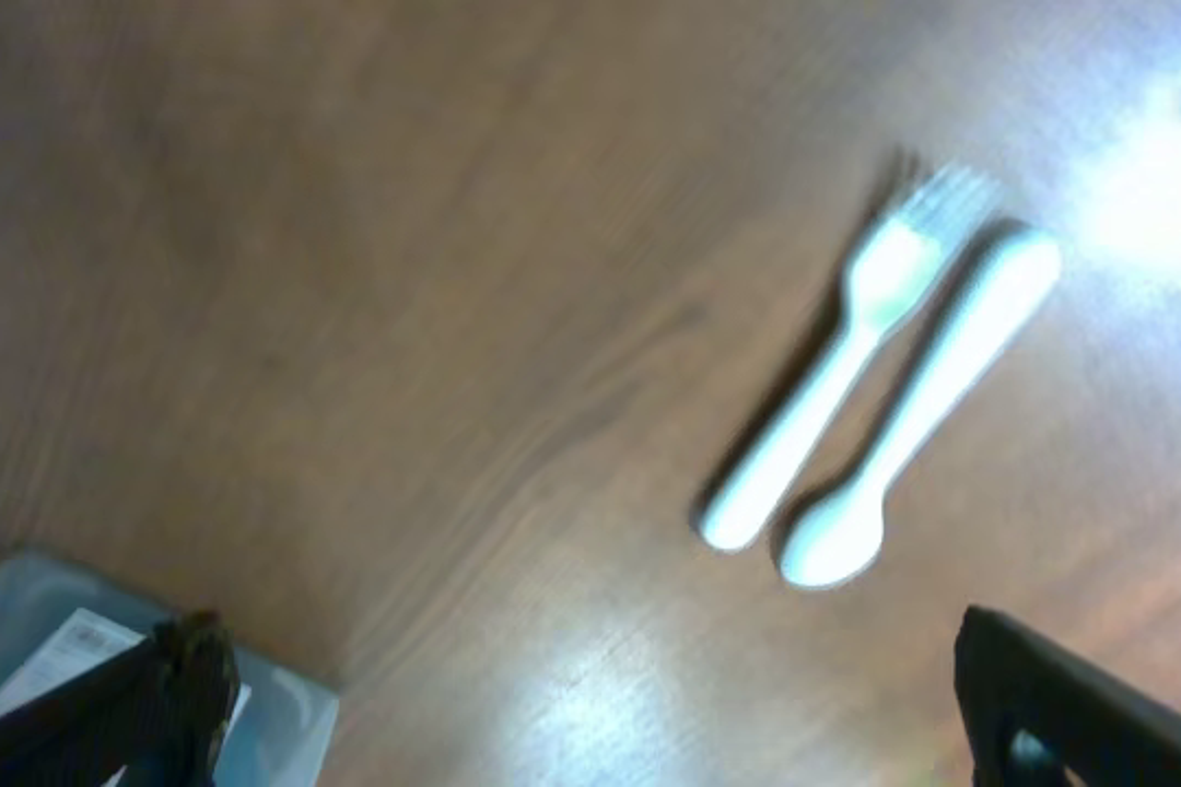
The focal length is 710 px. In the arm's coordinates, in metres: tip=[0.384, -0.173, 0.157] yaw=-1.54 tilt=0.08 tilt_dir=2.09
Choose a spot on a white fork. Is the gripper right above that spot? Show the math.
White fork: at (906, 252)
Going straight down, the gripper lands at: (614, 277)
Error right in the picture ~ 0.092 m
Error up in the picture ~ 0.012 m
Picture right, in the arm's axes = (cos(yaw), sin(yaw)) = (cos(-1.54), sin(-1.54)) = (0.031, -1.000)
Picture up, in the arm's axes = (-sin(yaw), cos(yaw)) = (1.000, 0.031)
Move = error right * picture right + error up * picture up = 0.092 * (0.031, -1.000) + 0.012 * (1.000, 0.031) = (0.015, -0.092) m
Target = tip + move = (0.384, -0.173) + (0.015, -0.092) = (0.399, -0.265) m
Length of the move = sqrt(0.015**2 + (-0.092)**2) = 0.093 m
Lined up (within 0.02 m)? 0.093 >= 0.02, so no
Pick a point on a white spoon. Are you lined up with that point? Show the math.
White spoon: at (838, 532)
Going straight down, the gripper lands at: (614, 277)
Error right in the picture ~ 0.089 m
Error up in the picture ~ -0.099 m
Picture right, in the arm's axes = (cos(yaw), sin(yaw)) = (cos(-1.54), sin(-1.54)) = (0.031, -1.000)
Picture up, in the arm's axes = (-sin(yaw), cos(yaw)) = (1.000, 0.031)
Move = error right * picture right + error up * picture up = 0.089 * (0.031, -1.000) + (-0.099) * (1.000, 0.031) = (-0.096, -0.092) m
Target = tip + move = (0.384, -0.173) + (-0.096, -0.092) = (0.288, -0.265) m
Length of the move = sqrt((-0.096)**2 + (-0.092)**2) = 0.133 m
Lined up (within 0.02 m)? 0.133 >= 0.02, so no
